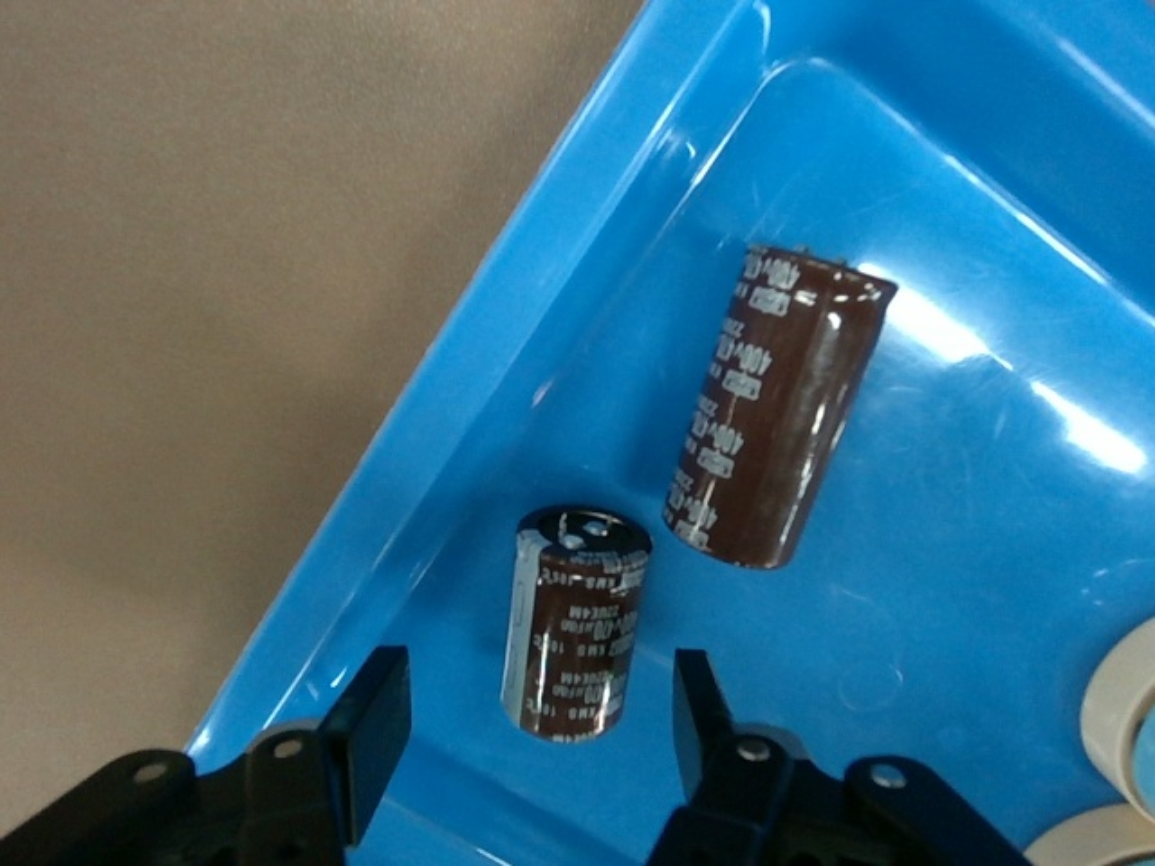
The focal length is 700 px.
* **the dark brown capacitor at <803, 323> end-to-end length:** 6.1 centimetres
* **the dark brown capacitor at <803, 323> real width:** 2.8 centimetres
